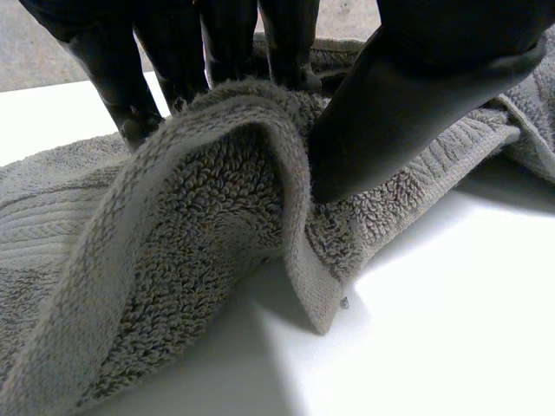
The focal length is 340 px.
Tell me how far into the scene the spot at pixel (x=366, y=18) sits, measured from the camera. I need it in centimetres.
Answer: 72.2 cm
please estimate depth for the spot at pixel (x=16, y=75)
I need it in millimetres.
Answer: 555 mm
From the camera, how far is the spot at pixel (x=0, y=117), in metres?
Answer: 0.434 m
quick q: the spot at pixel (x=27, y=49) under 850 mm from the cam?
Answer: Yes
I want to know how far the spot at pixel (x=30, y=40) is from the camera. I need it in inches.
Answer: 21.3 in
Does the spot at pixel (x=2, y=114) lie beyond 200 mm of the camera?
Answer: Yes
